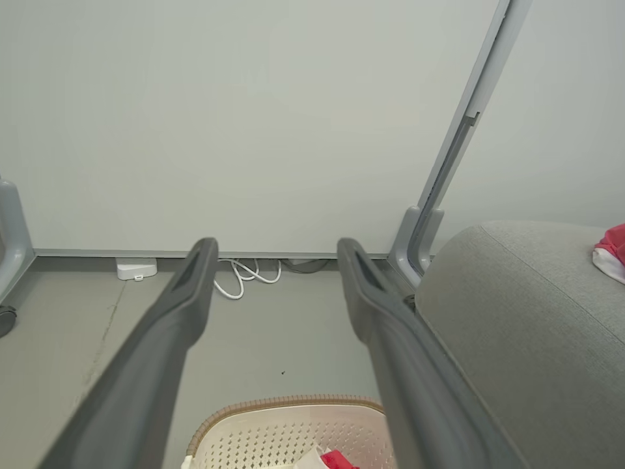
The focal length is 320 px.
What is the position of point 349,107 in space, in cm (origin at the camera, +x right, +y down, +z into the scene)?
(8.0, -27.5, 68.2)

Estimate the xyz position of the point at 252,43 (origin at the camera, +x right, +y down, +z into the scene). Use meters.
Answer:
(-0.110, -0.354, 0.565)

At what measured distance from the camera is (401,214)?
2.907ft

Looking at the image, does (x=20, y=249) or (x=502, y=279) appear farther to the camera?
(x=20, y=249)

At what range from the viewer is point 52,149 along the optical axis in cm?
55.9

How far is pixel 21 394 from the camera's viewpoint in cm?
47.5

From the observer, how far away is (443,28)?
64.7 centimetres

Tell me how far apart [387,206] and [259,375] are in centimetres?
52.2

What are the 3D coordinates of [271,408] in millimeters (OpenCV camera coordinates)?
(-54, 230, 418)

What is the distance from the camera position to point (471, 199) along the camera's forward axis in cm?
92.4

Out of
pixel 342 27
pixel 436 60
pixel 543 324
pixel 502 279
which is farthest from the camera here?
pixel 436 60

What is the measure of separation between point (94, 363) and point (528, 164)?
3.745 ft

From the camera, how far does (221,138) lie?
0.642 m

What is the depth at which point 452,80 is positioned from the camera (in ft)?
2.342

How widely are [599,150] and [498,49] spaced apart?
50.2cm

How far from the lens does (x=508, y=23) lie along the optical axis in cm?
68.0

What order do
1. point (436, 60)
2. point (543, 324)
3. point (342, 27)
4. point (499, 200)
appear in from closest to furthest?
1. point (543, 324)
2. point (342, 27)
3. point (436, 60)
4. point (499, 200)

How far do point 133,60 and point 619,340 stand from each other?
2.699 feet

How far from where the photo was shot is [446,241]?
990mm

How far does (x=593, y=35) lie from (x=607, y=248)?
0.579 m

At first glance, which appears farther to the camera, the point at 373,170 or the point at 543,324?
the point at 373,170

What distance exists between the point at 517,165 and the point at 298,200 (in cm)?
61.5

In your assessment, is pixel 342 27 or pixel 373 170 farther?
pixel 373 170
